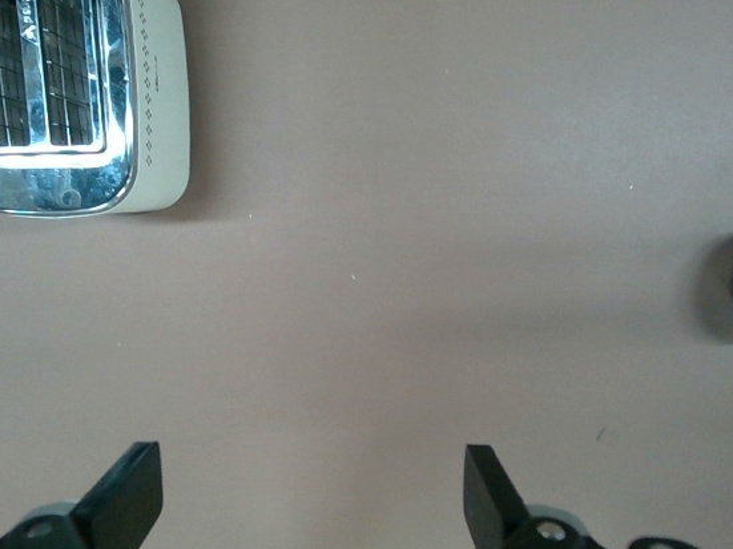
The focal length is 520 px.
(1) The toaster is how far from the camera?
Solution: 17.5 inches
(2) in gripper-cam coordinates, is the toaster an up move or a down move?
Solution: up
(3) Is the gripper currently to the right of the toaster, so that it must move left? Return a boolean.
Solution: true
